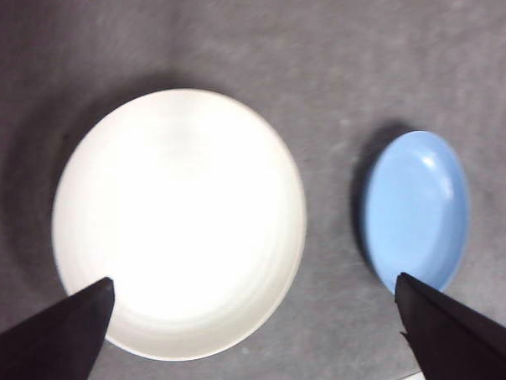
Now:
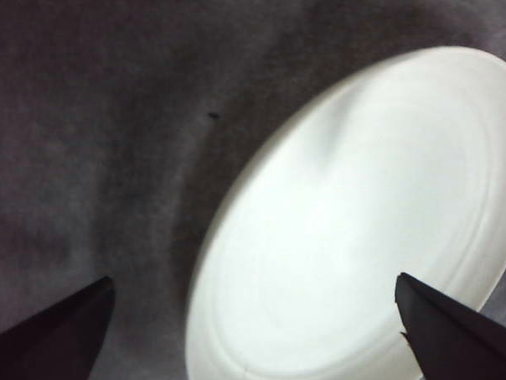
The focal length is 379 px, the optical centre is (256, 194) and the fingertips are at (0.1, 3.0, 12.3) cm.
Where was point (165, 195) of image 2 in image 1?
[40, 180]
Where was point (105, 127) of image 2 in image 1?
[4, 143]
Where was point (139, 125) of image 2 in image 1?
[22, 142]
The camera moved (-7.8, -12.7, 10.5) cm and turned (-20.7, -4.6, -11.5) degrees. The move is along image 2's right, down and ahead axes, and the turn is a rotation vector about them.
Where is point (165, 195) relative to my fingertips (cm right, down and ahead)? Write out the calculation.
In image 1: (40, 180)
Lens distortion: small
With the camera's turn undone = (40, 180) rotated by (20.7, 4.6, 11.5) degrees = (81, -5)
Shift in y = -5 - 195 = -200 px
Pixels from centre = -5 - 194 = -199 px
Depth = (focal length × move down - pixels from centre × move ahead) / shift = (379 × (-12.7) - (-199) × 10.5) / (-200) = (-4813.3 - (-2089.5)) / (-200) = -2723.8 / (-200) = 13.6 cm
Right of the camera = (x - centre x) × depth / focal length = (165 - 256) × 13.6 / 379 = -3.3 cm
Down from the camera = (y - centre y) × depth / focal length = (195 - 194) × 13.6 / 379 = 0.0 cm
Offset = (right, down, depth) - fingertips = (-3.3, 0.0, 13.6) - (0.1, 3.0, 12.3) = (-3.4, -3.0, 1.3) cm
Between the fingers? no
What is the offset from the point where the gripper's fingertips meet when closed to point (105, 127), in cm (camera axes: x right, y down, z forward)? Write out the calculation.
In image 1: (4, 143)
Lens distortion: small
With the camera's turn undone = (4, 143) rotated by (20.7, 4.6, 11.5) degrees = (43, -57)
Shift in y = -57 - 127 = -184 px
Pixels from centre = -57 - 194 = -251 px
Depth = (focal length × move down - pixels from centre × move ahead) / shift = (379 × (-12.7) - (-251) × 10.5) / (-184) = (-4813.3 - (-2635.5)) / (-184) = -2177.8 / (-184) = 11.8 cm
Right of the camera = (x - centre x) × depth / focal length = (105 - 256) × 11.8 / 379 = -4.7 cm
Down from the camera = (y - centre y) × depth / focal length = (127 - 194) × 11.8 / 379 = -2.1 cm
Offset = (right, down, depth) - fingertips = (-4.7, -2.1, 11.8) - (0.1, 3.0, 12.3) = (-4.8, -5.1, -0.5) cm
Between the fingers? no
